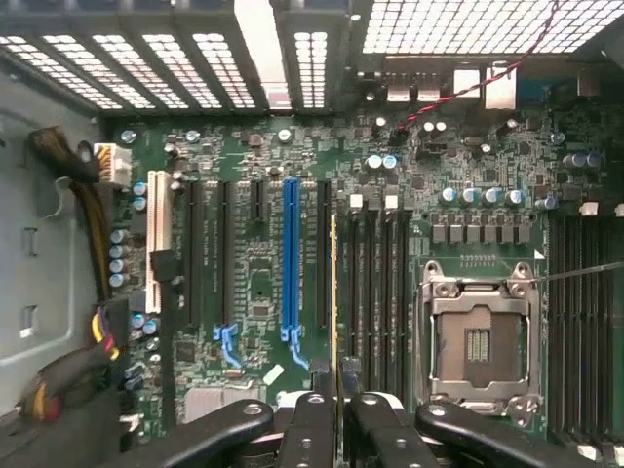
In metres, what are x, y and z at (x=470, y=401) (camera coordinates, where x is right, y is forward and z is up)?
(0.098, 0.234, -0.100)

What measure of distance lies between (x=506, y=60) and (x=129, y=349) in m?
0.280

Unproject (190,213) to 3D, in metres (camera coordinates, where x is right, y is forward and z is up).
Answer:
(-0.074, 0.235, 0.016)

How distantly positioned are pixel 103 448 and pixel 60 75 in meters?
0.195

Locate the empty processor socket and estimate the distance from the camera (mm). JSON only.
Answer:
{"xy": [477, 341], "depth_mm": 235}

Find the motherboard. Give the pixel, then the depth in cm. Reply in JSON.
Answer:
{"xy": [253, 293], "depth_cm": 24.2}

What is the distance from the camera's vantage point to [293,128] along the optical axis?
0.243 m

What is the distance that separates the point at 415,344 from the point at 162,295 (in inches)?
6.15

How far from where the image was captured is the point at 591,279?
23.4 centimetres

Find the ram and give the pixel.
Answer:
[332, 293]

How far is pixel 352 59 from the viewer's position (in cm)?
21.0

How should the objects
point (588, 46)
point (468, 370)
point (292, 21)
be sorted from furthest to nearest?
point (468, 370)
point (588, 46)
point (292, 21)

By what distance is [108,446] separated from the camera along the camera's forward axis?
0.685ft

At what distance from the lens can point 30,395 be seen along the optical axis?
0.577 feet

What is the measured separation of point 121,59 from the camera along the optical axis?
0.170 m

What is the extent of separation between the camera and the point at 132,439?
23.9 cm

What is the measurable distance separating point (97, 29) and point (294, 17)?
0.077m

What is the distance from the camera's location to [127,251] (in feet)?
0.793

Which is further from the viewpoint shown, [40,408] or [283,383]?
[283,383]

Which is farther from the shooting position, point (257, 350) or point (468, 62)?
point (257, 350)
